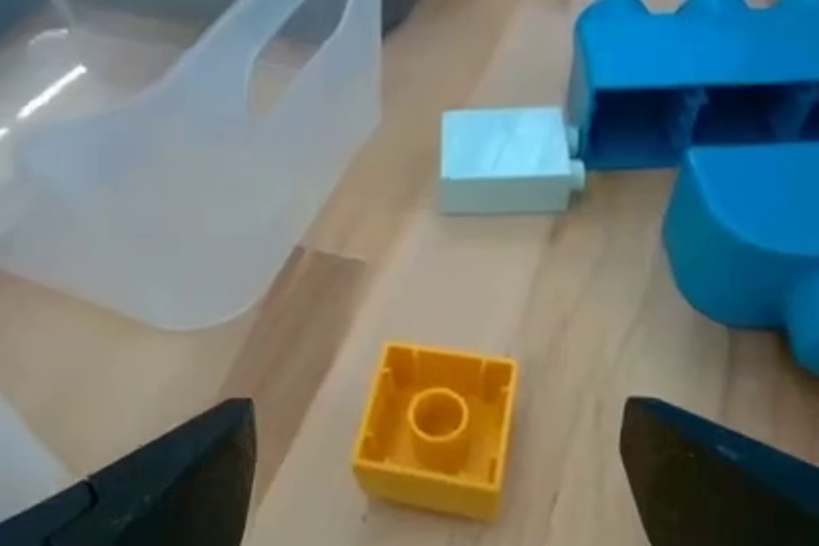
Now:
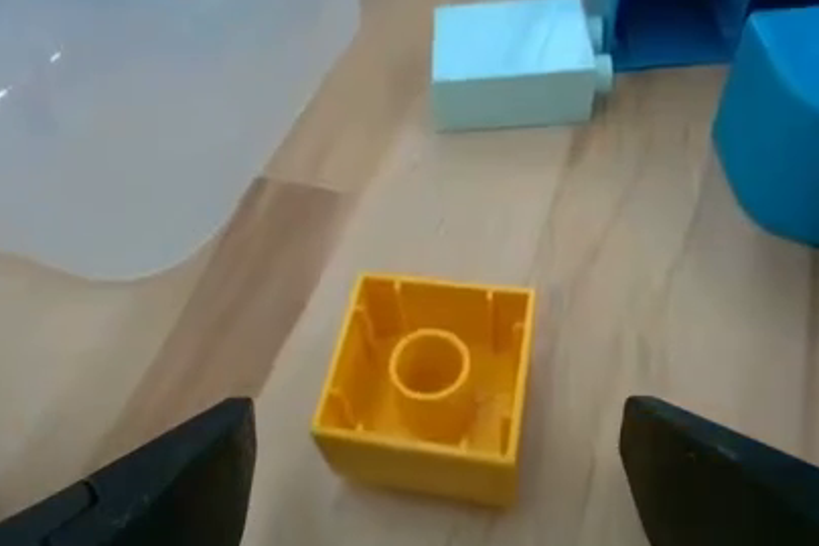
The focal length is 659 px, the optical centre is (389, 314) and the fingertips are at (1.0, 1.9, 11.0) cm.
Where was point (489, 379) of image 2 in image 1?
[481, 428]
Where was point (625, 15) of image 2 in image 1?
[596, 126]
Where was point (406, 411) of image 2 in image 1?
[420, 449]
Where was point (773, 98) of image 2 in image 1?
[702, 217]
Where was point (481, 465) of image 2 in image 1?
[474, 491]
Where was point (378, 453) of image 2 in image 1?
[399, 481]
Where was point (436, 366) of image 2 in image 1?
[443, 416]
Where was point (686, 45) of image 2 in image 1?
[643, 154]
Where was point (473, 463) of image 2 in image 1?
[468, 490]
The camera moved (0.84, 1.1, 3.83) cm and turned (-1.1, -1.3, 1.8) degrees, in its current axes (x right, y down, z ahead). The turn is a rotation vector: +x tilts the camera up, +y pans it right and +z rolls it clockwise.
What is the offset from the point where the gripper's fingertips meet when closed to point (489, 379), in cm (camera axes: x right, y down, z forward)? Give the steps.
In image 1: (481, 428)
Lens distortion: small
Without the rotation = (481, 428) rotated by (1.1, 1.3, -1.8) degrees = (499, 412)
Parallax in y = 412 − 379 = 33 px
Pixels from centre = 412 − 314 = 98 px
Depth = (focal length × move down − pixels from centre × move ahead) / parallax = (659 × 1.1 − 98 × 3.83) / 33 = (724.9 − 375.34) / 33 = 349.56 / 33 = 10.6 cm
Right of the camera = (x − centre x) × depth / focal length = (489 − 389) × 10.6 / 659 = 1.6 cm
Down from the camera = (y − centre y) × depth / focal length = (379 − 314) × 10.6 / 659 = 1.0 cm
From the fingertips = (right, down, depth) − fingertips = (1.6, 1.0, 10.6) − (1.0, 1.9, 11.0) = (0.6, -0.9, -0.4) cm
Between the fingers? yes
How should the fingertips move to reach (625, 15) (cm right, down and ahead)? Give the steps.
In image 1: (596, 126)
Lens distortion: small
Without the rotation = (596, 126) rotated by (1.1, 1.3, -1.8) degrees = (607, 104)
Parallax in y = 104 − 15 = 89 px
Pixels from centre = 104 − 314 = -210 px
Depth = (focal length × move down − pixels from centre × move ahead) / parallax = (659 × 1.1 − (-210) × 3.83) / 89 = (724.9 − (-804.3)) / 89 = 1529.2 / 89 = 17.2 cm
Right of the camera = (x − centre x) × depth / focal length = (625 − 389) × 17.2 / 659 = 6.2 cm
Down from the camera = (y − centre y) × depth / focal length = (15 − 314) × 17.2 / 659 = -7.8 cm
From the fingertips = (right, down, depth) − fingertips = (6.2, -7.8, 17.2) − (1.0, 1.9, 11.0) = (5.2, -9.7, 6.2) cm
Between the fingers? no
